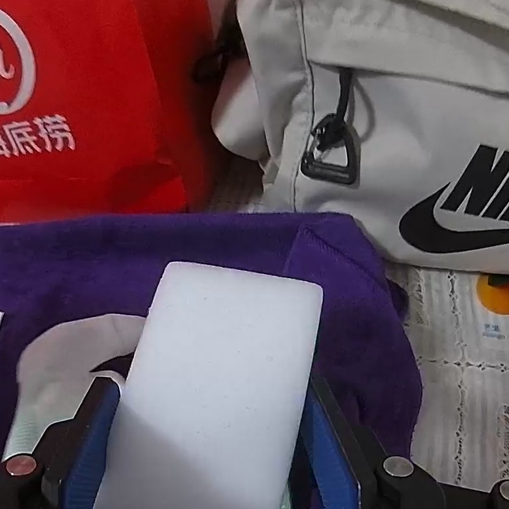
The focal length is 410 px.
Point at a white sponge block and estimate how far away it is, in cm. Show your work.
Location: (200, 449)
Edges: (126, 382), (298, 426)
Size in the image = √((298 - 126)² + (426 - 382)²) = 178 px
True size ≈ 4.8 cm
Distance = focal length × true size / size in the image = 410 × 4.8 / 178 = 11.1 cm
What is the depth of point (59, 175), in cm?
27.6
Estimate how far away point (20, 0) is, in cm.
17.1
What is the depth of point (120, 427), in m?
0.11
